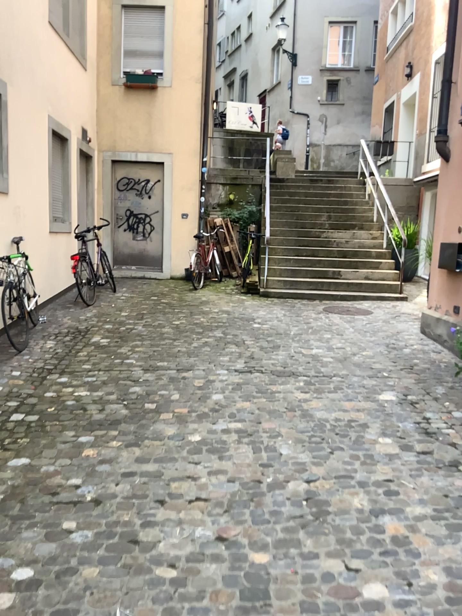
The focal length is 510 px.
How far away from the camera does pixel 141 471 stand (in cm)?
292

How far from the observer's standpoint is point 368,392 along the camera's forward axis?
416 centimetres

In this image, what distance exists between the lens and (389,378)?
450 cm

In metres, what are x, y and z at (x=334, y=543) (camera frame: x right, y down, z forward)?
(0.48, 1.11, 2.33)

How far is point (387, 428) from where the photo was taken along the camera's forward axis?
11.5ft

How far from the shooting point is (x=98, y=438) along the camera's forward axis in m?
3.32

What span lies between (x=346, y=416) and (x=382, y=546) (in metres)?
1.42

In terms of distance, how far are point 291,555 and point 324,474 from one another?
720 millimetres

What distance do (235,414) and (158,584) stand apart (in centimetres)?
171

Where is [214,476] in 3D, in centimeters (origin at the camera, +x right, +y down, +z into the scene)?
(-9, 99, 288)

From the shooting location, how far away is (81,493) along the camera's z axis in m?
2.70

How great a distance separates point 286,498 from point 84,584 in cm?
108

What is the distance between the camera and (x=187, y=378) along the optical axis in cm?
445

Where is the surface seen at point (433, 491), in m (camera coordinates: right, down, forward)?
(1.10, 1.03, 2.75)

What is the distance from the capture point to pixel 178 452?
10.3 feet

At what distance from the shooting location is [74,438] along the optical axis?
3312 mm
